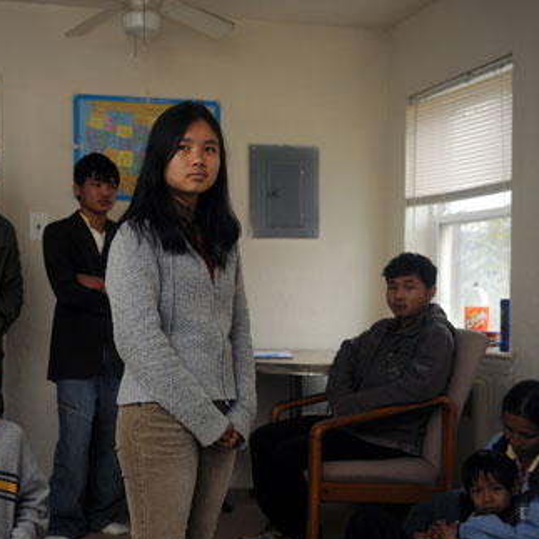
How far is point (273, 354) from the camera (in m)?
3.703
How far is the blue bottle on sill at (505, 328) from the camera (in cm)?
328.7
